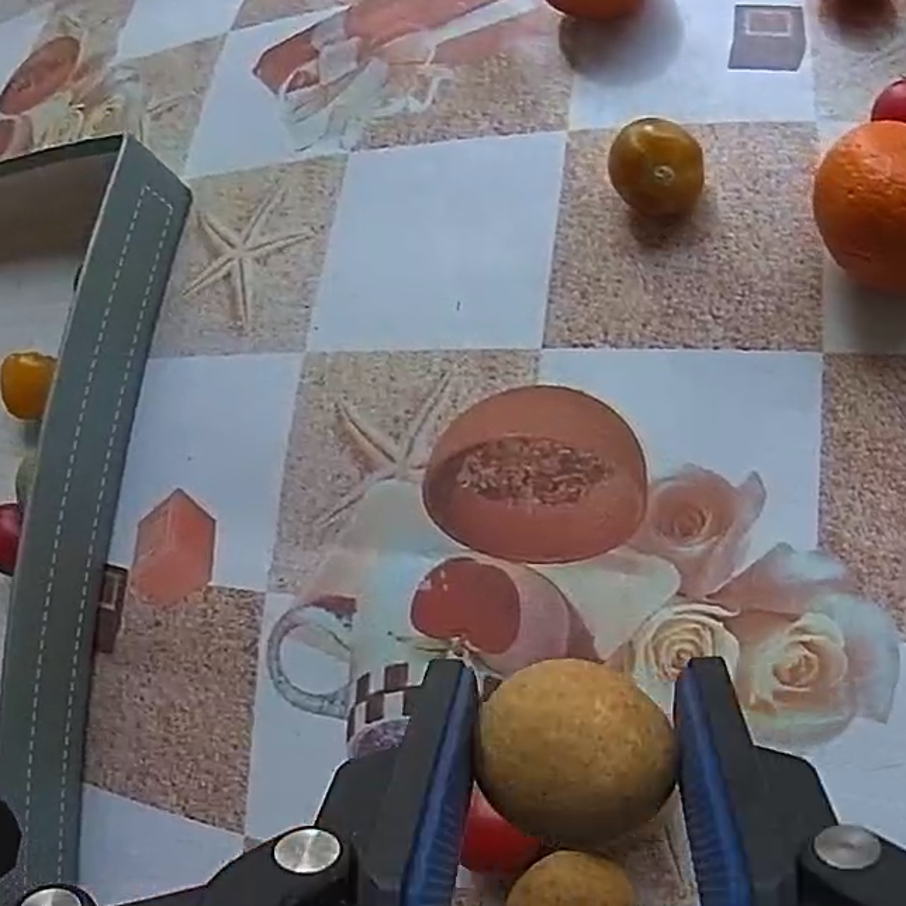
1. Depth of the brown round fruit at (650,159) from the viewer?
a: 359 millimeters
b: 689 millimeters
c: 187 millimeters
c
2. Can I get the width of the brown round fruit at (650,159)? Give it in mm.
22 millimeters
